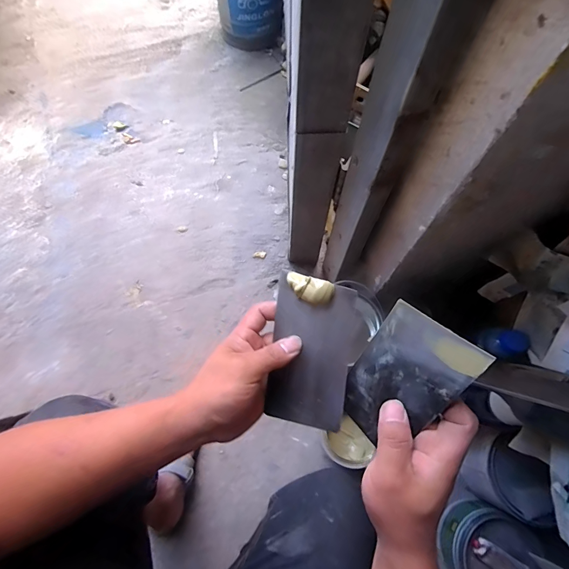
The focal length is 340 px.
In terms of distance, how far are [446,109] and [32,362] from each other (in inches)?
38.76

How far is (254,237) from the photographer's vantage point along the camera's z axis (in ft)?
3.247

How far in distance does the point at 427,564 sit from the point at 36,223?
1280 mm

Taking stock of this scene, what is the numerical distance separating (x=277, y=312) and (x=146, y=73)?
1568 mm

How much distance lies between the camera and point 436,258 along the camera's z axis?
62.0 centimetres

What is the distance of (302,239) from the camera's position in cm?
80.2

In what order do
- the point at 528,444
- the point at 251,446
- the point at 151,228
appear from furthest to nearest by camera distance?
the point at 151,228 → the point at 251,446 → the point at 528,444

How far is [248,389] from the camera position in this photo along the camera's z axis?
27.8cm

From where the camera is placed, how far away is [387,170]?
0.469m

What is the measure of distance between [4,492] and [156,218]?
888 mm

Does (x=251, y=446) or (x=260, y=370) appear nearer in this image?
(x=260, y=370)

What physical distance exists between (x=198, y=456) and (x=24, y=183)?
1.103 metres

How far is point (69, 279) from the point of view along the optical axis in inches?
37.09

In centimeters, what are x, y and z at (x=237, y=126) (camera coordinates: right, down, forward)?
(-18.6, -62.5, 134.8)

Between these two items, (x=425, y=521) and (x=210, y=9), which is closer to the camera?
(x=425, y=521)

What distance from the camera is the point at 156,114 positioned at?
1362 mm

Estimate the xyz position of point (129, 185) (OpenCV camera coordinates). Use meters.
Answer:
(-0.521, -0.333, 1.148)

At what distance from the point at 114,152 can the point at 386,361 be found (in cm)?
136.3

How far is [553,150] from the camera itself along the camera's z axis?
36.4 cm

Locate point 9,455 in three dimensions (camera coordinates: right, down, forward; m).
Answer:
(-0.220, 0.137, 0.273)

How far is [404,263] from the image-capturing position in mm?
613

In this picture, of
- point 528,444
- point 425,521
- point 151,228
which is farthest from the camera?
point 151,228

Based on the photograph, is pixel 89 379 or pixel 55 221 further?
pixel 55 221
